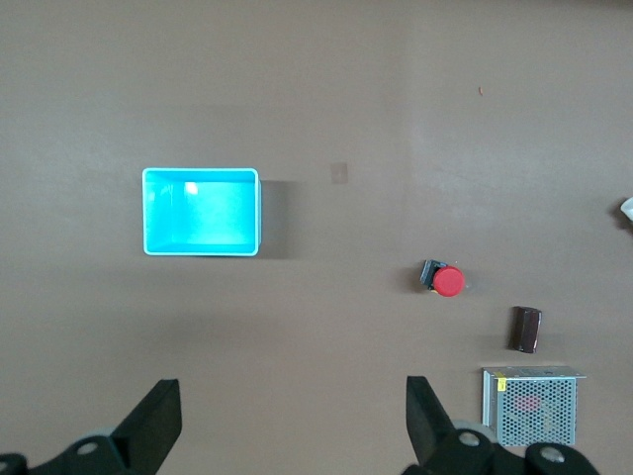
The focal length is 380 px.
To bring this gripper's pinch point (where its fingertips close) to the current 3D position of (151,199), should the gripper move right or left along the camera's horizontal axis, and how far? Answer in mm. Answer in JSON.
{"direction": "left", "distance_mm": 204}

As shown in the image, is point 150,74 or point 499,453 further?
point 150,74

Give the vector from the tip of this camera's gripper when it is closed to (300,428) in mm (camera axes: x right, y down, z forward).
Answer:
(-18, 215, 401)

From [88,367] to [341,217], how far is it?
1.416 feet

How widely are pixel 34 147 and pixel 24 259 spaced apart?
0.161m

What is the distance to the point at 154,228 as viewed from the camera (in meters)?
0.499

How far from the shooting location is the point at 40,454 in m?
0.567

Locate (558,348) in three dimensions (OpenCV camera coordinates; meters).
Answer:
(0.351, 0.157, 0.558)

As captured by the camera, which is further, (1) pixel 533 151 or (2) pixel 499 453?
(1) pixel 533 151

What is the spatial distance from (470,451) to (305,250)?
0.455 m

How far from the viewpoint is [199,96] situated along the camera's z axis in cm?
53.3

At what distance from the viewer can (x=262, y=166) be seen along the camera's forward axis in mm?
540

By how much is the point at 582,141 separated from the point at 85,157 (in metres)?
0.704

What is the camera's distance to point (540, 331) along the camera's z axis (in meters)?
0.556

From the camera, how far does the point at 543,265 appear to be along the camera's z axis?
55.0 cm

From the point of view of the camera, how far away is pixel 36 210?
0.543 m

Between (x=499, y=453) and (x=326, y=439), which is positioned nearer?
(x=499, y=453)

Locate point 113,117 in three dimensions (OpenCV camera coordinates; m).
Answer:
(-0.290, -0.175, 0.535)

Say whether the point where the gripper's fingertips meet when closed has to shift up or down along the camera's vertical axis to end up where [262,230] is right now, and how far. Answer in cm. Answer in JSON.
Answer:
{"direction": "up", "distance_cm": 7.9}

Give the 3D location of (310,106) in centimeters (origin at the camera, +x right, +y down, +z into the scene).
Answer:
(-1.3, -18.9, 53.5)

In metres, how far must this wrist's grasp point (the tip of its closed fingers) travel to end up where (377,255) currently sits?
0.398

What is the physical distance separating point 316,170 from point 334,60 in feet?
0.504

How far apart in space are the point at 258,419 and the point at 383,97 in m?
0.498

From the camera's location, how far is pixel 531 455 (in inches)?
3.83

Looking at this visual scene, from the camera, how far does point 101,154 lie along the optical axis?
1.767 feet
